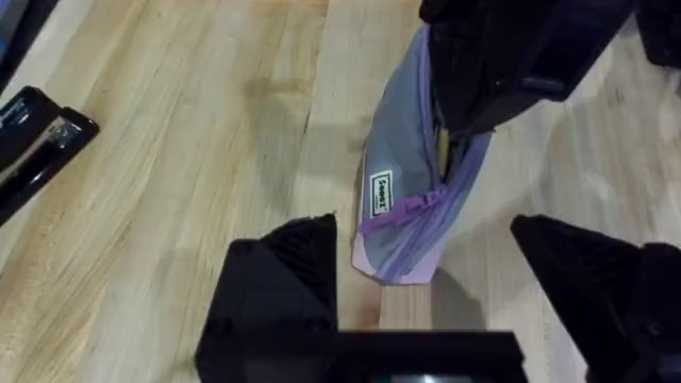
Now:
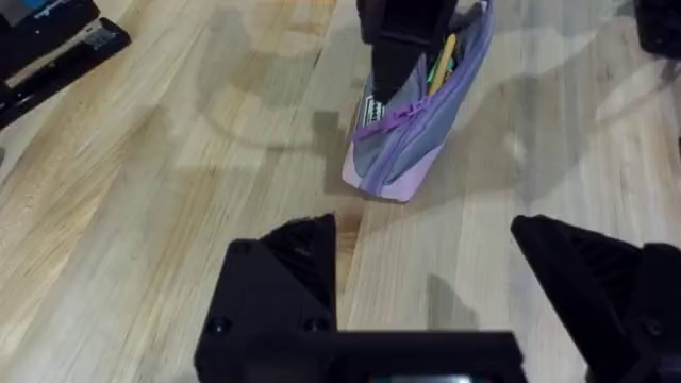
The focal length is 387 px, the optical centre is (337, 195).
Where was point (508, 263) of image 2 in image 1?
[544, 338]
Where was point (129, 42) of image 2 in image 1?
[97, 131]
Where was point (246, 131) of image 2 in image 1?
[241, 220]
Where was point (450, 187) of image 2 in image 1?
[471, 256]
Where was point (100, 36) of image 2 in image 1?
[65, 131]
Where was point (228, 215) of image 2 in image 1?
hidden
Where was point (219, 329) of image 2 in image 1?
on the gripper
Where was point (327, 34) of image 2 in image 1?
[313, 91]
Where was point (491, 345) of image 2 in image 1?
on the gripper
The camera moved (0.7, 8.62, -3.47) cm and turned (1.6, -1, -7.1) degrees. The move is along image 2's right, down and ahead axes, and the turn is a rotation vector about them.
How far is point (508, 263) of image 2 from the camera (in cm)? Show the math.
Match in image 1: (544, 338)
Lens distortion: small
Without the rotation = (544, 338) rotated by (-1.6, 1, 7.1) degrees = (535, 377)
Disparity in y = 377 - 263 = 114 px
Pixels from centre = 377 - 195 = 182 px
Depth = (focal length * move down - pixels from centre * move ahead) / disparity = (387 * 8.62 - 182 * (-3.47)) / 114 = (3335.94 - (-631.54)) / 114 = 3967.48 / 114 = 34.8 cm
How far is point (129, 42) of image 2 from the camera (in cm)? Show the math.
Match in image 1: (97, 131)
Lens distortion: small
Without the rotation = (97, 131) rotated by (-1.6, 1, 7.1) degrees = (116, 114)
Disparity in y = 114 - 42 = 72 px
Pixels from centre = 114 - 195 = -81 px
Depth = (focal length * move down - pixels from centre * move ahead) / disparity = (387 * 8.62 - (-81) * (-3.47)) / 72 = (3335.94 - 281.07) / 72 = 3054.87 / 72 = 42.4 cm
